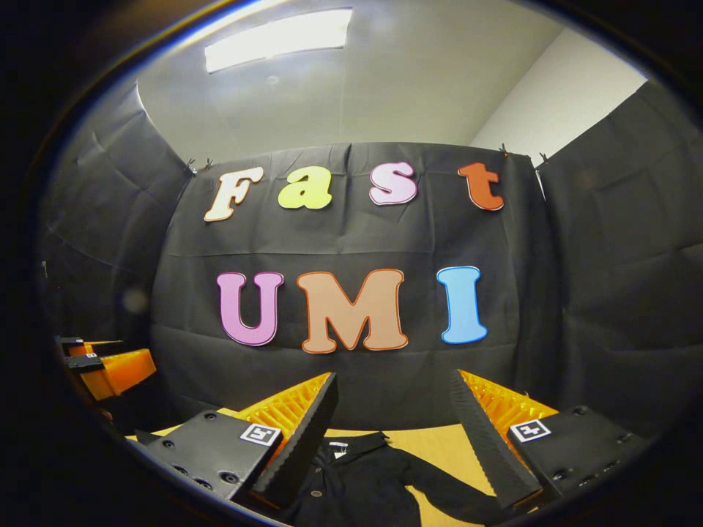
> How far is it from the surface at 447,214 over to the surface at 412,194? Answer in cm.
approx. 17.2 centimetres
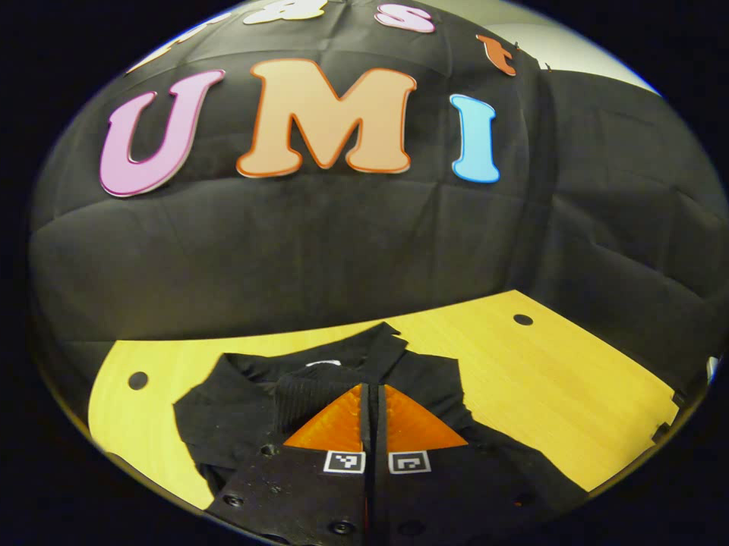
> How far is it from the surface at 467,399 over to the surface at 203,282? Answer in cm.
approx. 50.5 centimetres
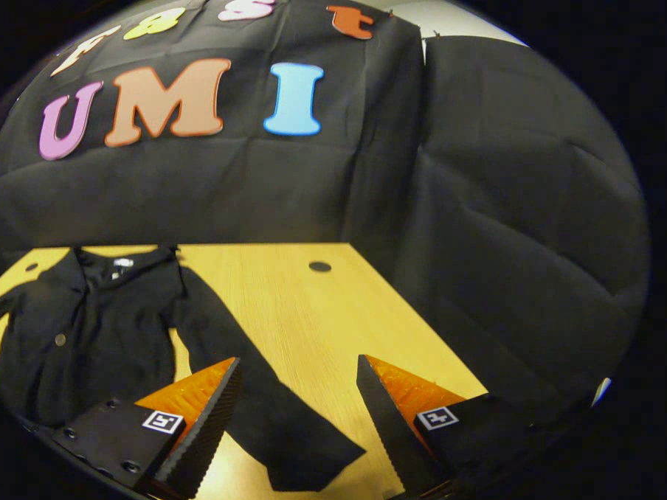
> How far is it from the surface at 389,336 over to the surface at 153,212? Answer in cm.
approx. 72.2 centimetres
